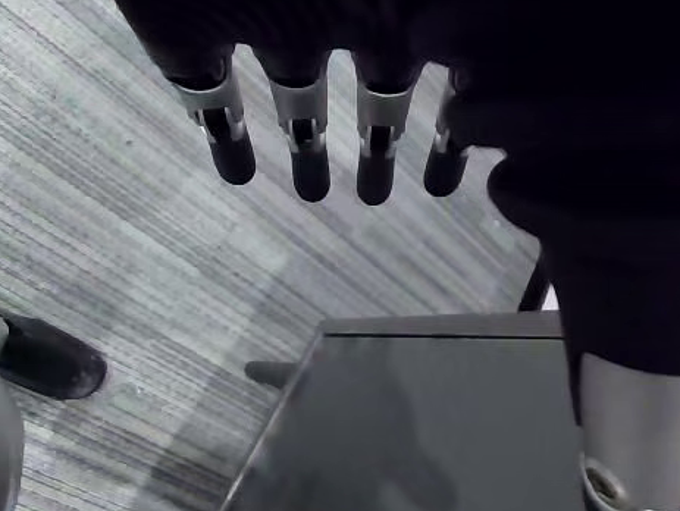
Query: Does the camera see the point at 403,245 at a greater distance than the point at 206,375? Return a boolean.
Result: true
Query: Going by depth from the camera, is the point at 486,298 the nearer one relative to the point at 570,275? Return a boolean.
Result: false
Query: So how far away from us is the point at 329,40 in this picture, in centimetres? Number only.
Result: 7.5
